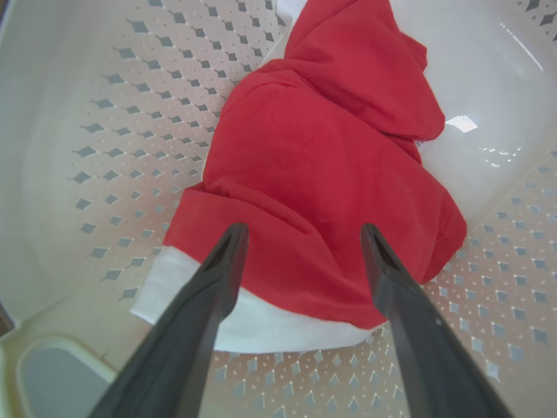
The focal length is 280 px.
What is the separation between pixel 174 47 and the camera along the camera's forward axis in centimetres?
16.9

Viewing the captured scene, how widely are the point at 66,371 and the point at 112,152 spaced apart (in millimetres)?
116

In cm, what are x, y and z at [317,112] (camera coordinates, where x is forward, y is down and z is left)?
(16.6, -5.7, -2.3)

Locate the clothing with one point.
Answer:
(325, 175)

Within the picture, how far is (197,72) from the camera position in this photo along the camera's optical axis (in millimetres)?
195

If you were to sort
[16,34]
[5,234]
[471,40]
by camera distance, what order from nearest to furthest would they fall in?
[16,34] → [5,234] → [471,40]

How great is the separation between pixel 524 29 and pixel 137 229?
27.6cm

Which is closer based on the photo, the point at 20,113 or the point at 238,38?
the point at 20,113

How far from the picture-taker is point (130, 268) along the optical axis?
171 mm

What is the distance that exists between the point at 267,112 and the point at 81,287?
135mm

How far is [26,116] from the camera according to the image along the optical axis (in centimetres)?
12.4

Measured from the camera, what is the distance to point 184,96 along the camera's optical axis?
0.654ft

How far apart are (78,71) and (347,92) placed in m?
0.141

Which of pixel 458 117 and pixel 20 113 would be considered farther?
pixel 458 117

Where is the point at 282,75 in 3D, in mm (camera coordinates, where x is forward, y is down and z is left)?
(175, -82, -3)

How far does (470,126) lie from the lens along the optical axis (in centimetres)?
20.1

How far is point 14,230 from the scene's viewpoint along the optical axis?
12.9 cm

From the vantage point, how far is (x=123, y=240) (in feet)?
0.580

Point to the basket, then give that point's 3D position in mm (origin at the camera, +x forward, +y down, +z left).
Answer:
(75, 146), at (152, -32, 104)
